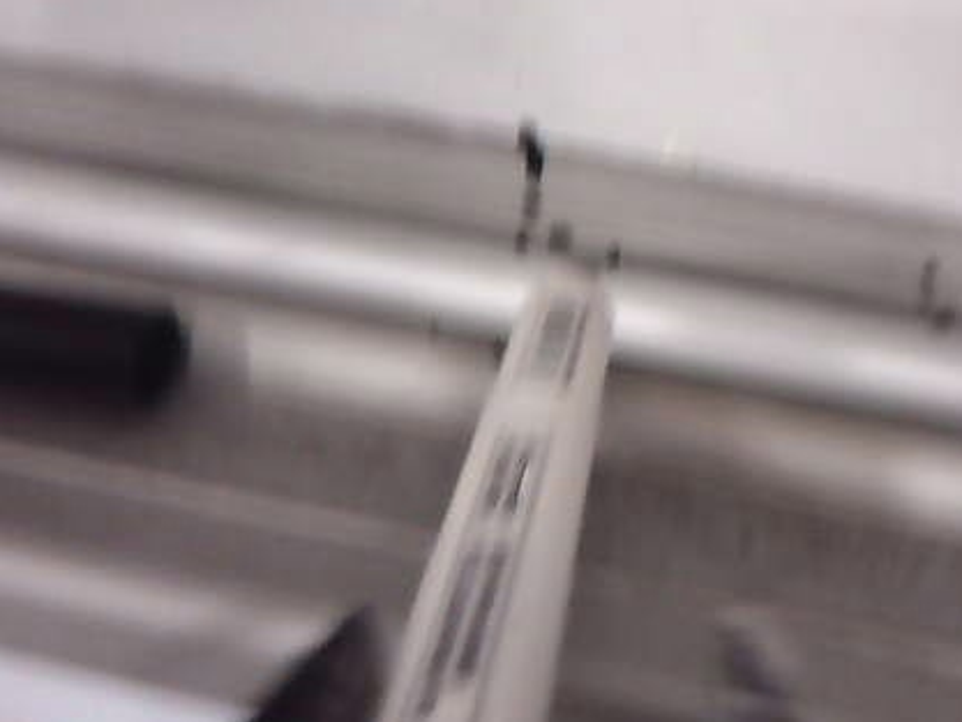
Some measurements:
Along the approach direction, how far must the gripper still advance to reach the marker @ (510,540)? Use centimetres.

about 1.3 cm

